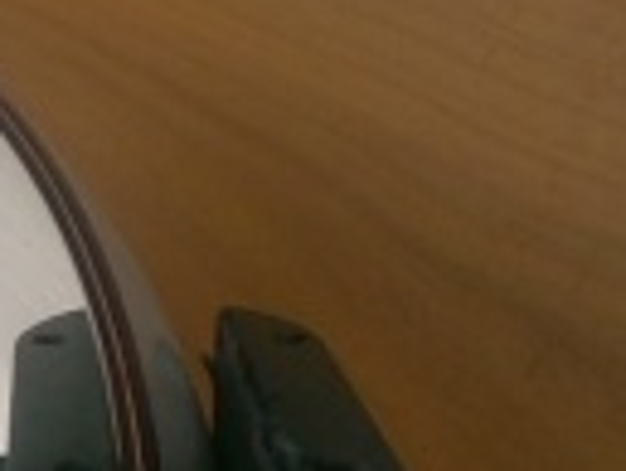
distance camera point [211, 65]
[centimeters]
19.5 centimeters
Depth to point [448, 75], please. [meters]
0.184 meters
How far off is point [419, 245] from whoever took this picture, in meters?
0.177 meters
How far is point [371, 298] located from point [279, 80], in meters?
0.043 meters
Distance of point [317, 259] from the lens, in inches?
7.1 inches
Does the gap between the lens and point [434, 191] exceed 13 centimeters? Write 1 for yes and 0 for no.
1
